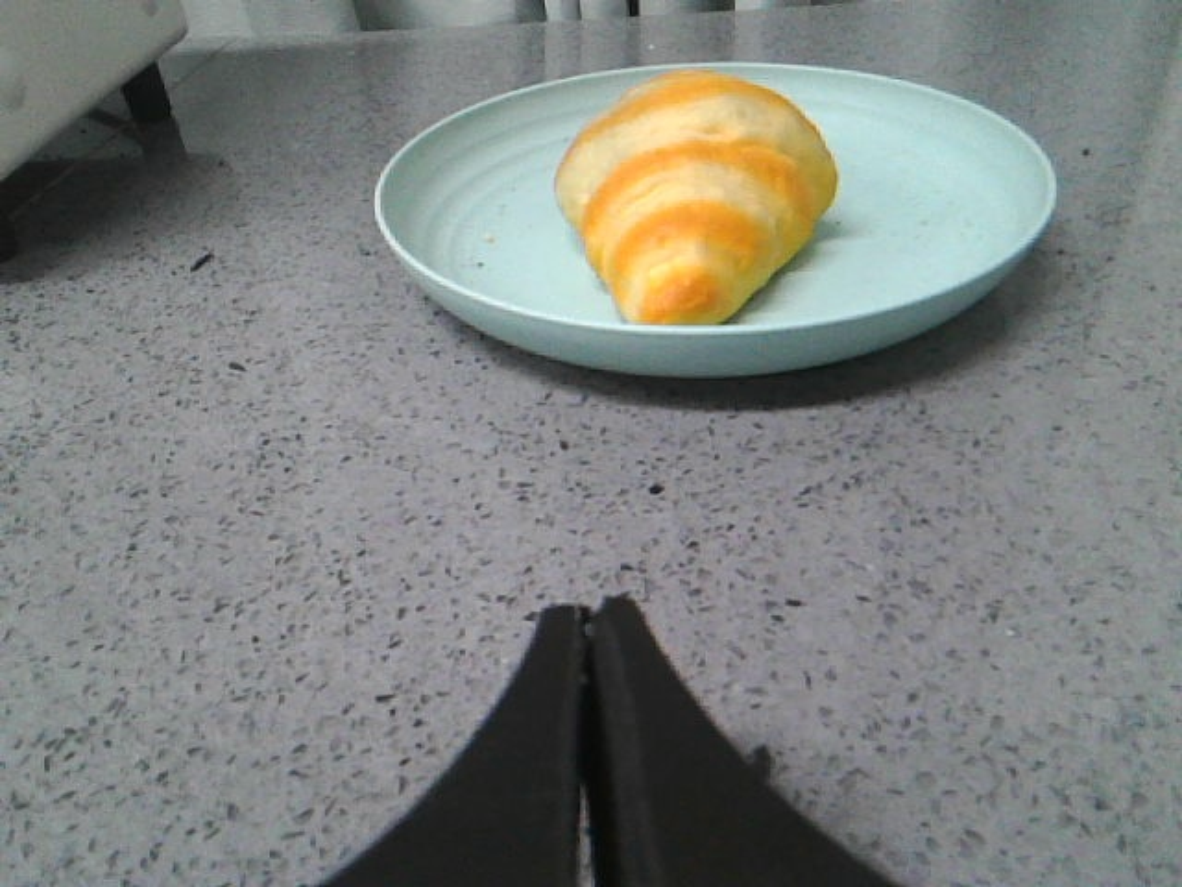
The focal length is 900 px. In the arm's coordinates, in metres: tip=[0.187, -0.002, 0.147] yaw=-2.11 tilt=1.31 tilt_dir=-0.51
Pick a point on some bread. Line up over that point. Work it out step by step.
Bread: pixel (700, 185)
Spot straight below the gripper: (631, 845)
Gap right in the picture ≈ 0.029 m
Gap up in the picture ≈ 0.157 m
Picture right, in the arm's axes = (cos(yaw), sin(yaw)) = (cos(-2.11), sin(-2.11)) = (-0.513, -0.858)
Picture up, in the arm's axes = (-sin(yaw), cos(yaw)) = (0.858, -0.513)
Move = gap right × picture right + gap up × picture up = 0.029 × (-0.513, -0.858) + 0.157 × (0.858, -0.513) = (0.120, -0.105) m
New position = tip + move = (0.187, -0.002) + (0.120, -0.105) = (0.307, -0.107) m
Distance to move = √(0.120² + (-0.105)²) = 0.159 m
Lined up before moving (within 0.02 m)? 0.159 ≥ 0.02, so no
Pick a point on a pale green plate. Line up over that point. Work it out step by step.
Pale green plate: pixel (924, 222)
Spot straight below the gripper: (631, 845)
Gap right in the picture ≈ 0.101 m
Gap up in the picture ≈ 0.191 m
Picture right, in the arm's axes = (cos(yaw), sin(yaw)) = (cos(-2.11), sin(-2.11)) = (-0.513, -0.858)
Picture up, in the arm's axes = (-sin(yaw), cos(yaw)) = (0.858, -0.513)
Move = gap right × picture right + gap up × picture up = 0.101 × (-0.513, -0.858) + 0.191 × (0.858, -0.513) = (0.112, -0.185) m
New position = tip + move = (0.187, -0.002) + (0.112, -0.185) = (0.299, -0.187) m
Distance to move = √(0.112² + (-0.185)²) = 0.216 m
Lined up before moving (within 0.02 m)? 0.216 ≥ 0.02, so no
